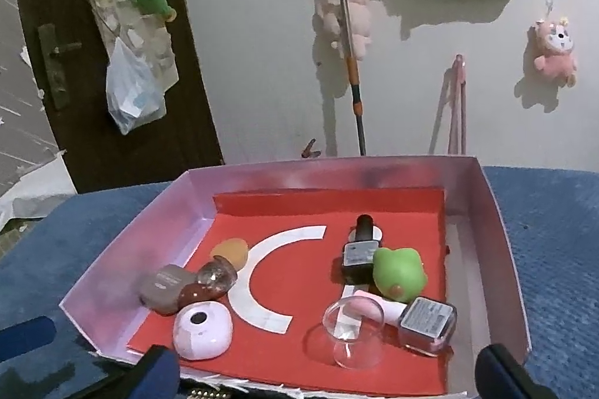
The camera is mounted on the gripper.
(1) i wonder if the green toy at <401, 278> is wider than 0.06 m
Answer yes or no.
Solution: no
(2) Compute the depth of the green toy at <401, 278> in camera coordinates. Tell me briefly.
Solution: Close to 0.250 m.
